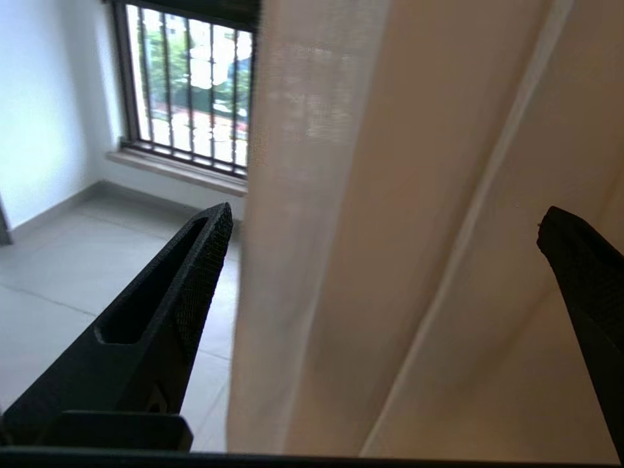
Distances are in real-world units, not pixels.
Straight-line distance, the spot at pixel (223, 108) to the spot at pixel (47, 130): 2.8 feet.
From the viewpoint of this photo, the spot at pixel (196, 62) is 7.1 feet away.
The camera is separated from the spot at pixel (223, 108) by 7.4 feet.
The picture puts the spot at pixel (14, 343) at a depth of 5.6 feet.
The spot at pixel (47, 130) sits 7.2 feet from the camera.
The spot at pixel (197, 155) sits 8.0 feet from the camera.
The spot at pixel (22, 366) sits 5.3 feet from the camera.
